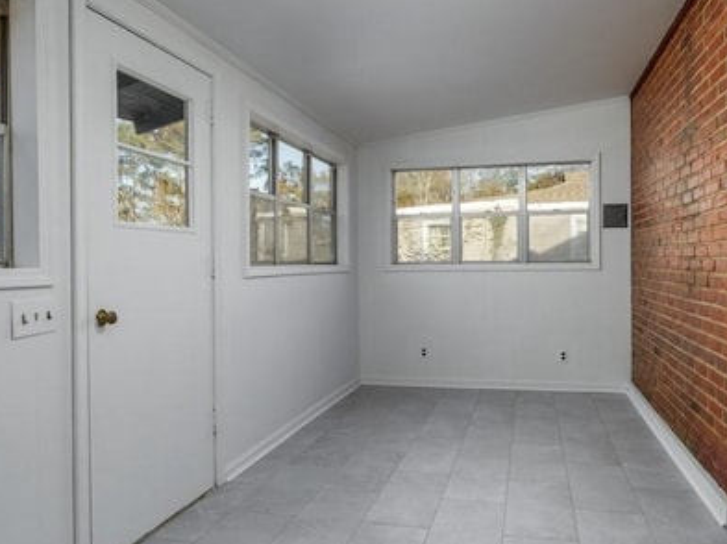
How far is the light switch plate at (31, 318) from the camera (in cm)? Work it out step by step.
Edge pixels: (10, 318), (57, 318)
Physical size ≈ 16.5 cm
Apparent size = 57 − 10 = 47 px
Focal length ≈ 520 px
Depth = focal length × physical size / apparent size = 520 × 16.5 / 47 = 182.6 cm
